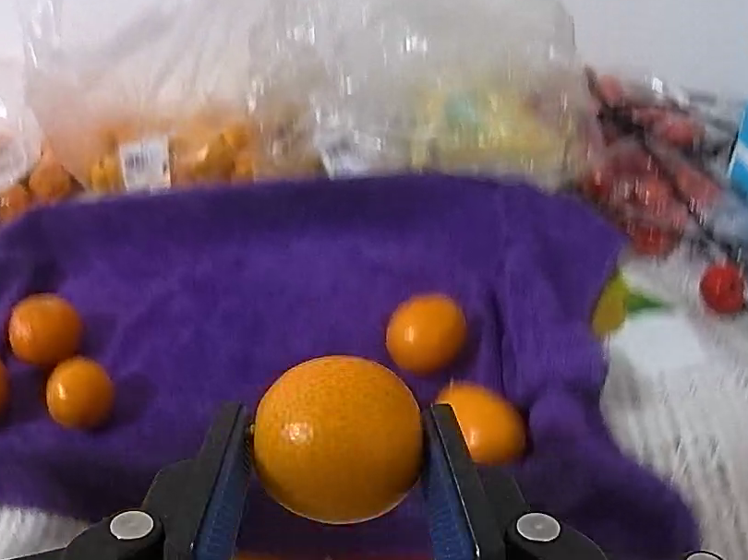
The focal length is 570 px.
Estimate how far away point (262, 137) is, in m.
0.365
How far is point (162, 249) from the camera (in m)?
0.356
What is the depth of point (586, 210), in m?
0.289
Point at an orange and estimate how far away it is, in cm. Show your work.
Position in the image: (336, 431)
Edges: (254, 440), (421, 440)
Span in the image = 421 - 254 = 167 px
Real span ≈ 3.2 cm
Distance from the camera = focal length × real span / span in the image = 570 × 3.2 / 167 = 10.9 cm
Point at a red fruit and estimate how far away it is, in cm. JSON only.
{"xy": [721, 285], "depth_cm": 24.0}
